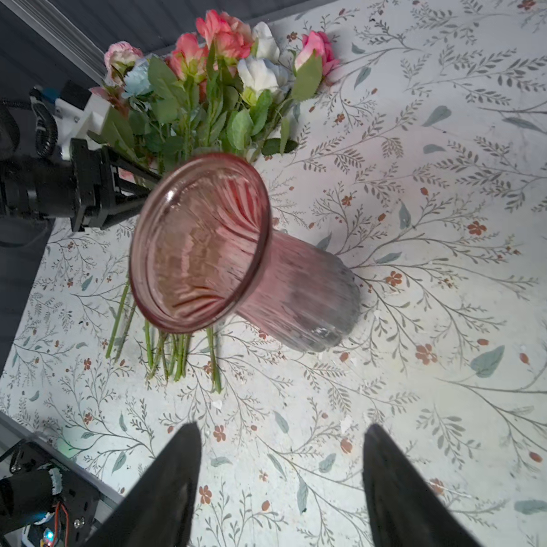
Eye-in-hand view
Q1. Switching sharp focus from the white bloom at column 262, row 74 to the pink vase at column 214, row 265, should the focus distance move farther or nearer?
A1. Nearer

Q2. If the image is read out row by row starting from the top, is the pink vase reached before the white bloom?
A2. No

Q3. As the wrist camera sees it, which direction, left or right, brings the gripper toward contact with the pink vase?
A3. Left

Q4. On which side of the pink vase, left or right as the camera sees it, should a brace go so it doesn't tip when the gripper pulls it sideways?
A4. Right

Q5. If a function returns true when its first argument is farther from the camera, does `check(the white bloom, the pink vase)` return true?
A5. Yes

